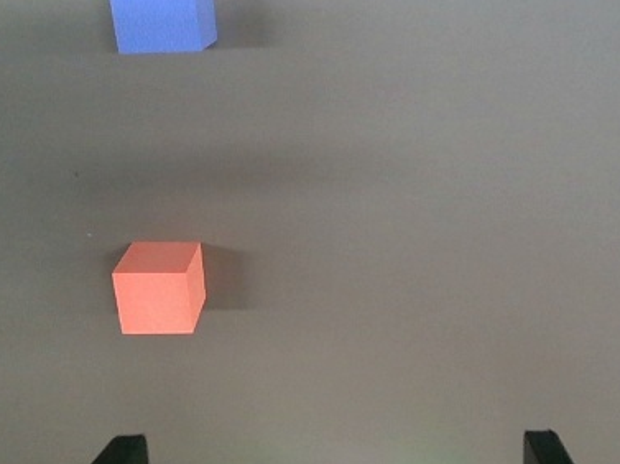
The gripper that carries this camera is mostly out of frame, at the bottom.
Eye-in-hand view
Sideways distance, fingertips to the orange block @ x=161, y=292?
It comes to 17 cm to the left.
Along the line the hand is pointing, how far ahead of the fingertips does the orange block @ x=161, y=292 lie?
Approx. 37 cm.
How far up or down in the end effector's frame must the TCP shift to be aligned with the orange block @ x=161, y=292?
It's 5 cm down.
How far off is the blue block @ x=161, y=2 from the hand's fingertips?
Approximately 37 cm.
